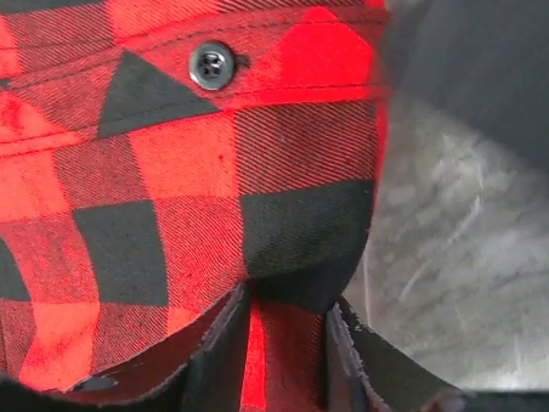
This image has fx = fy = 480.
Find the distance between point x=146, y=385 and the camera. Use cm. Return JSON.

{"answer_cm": 7.4}

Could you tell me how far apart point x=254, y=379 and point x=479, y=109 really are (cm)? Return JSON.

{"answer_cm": 11.8}

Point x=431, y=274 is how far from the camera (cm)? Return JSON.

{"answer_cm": 16.7}

